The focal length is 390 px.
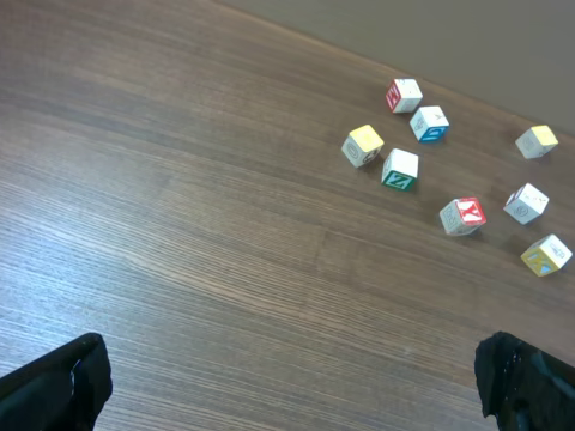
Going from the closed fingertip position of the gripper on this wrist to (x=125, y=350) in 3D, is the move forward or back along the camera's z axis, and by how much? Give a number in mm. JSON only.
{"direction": "forward", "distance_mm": 216}

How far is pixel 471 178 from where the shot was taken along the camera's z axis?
46.6 centimetres

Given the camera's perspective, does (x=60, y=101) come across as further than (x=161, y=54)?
No

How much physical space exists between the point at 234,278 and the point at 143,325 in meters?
0.084

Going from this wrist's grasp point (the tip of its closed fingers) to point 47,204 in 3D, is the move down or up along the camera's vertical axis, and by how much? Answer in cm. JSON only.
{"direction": "up", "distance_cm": 4.4}

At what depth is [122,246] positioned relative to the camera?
1.148 ft

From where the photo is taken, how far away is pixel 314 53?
1.706 feet

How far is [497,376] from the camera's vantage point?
0.089 m

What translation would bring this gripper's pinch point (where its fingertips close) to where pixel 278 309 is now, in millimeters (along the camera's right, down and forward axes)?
(-10, 50, 254)

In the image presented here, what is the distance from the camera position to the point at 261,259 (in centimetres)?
36.8

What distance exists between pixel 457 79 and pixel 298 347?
1.376 ft

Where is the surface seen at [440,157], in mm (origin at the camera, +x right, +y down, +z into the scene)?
(188, -72, 473)

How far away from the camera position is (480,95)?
53.3cm

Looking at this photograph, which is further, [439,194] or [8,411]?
[439,194]

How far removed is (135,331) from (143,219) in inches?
4.01

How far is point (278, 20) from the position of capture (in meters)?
0.529

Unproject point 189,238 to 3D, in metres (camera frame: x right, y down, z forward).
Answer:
(-0.090, 0.022, 0.364)

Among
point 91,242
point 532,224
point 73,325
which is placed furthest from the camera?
point 532,224

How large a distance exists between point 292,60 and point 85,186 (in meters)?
0.295

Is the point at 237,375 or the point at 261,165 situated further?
the point at 261,165

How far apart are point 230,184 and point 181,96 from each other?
0.419 feet

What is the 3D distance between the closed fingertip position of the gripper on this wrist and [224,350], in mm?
249

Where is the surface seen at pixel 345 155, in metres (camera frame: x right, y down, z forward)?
(0.067, -0.070, 0.447)

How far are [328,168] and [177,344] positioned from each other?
0.237 m

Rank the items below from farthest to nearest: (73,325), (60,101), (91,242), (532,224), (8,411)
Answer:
(532,224) → (60,101) → (91,242) → (73,325) → (8,411)

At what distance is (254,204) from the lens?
0.394 meters

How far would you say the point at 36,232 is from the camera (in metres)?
0.342
